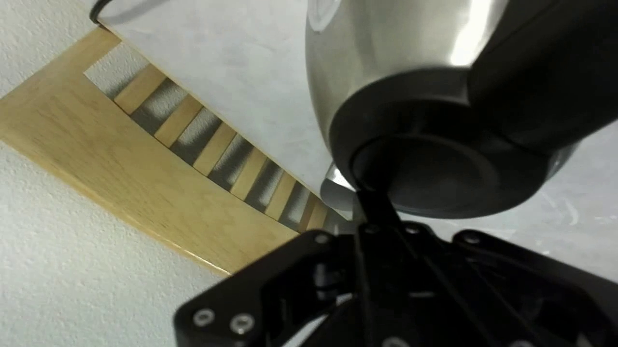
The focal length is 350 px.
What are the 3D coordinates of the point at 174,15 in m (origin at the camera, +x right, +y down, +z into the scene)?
(-0.144, -0.170, 0.378)

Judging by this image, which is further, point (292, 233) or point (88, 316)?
point (292, 233)

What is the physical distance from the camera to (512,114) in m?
0.10

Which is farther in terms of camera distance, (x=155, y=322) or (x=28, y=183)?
(x=155, y=322)

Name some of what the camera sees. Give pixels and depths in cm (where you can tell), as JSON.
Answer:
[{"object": "spout", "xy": [336, 190]}, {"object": "lid", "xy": [439, 168], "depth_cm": 13.5}]

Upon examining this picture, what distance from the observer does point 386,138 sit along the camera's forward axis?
0.13m

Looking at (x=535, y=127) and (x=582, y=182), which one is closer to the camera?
(x=535, y=127)

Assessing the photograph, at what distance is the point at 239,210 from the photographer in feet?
1.76

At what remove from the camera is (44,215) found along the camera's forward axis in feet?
1.37

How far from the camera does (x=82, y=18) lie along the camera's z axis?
465mm

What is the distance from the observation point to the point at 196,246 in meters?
0.48

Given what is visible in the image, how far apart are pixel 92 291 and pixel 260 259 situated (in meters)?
0.42

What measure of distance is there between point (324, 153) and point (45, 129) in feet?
1.06

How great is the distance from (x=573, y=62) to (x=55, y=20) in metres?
0.58

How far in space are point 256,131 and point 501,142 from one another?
0.40m

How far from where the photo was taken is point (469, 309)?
81 mm

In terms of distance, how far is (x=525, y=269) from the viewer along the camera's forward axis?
10.4cm

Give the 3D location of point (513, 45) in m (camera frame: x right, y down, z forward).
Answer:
(0.056, -0.036, 0.097)
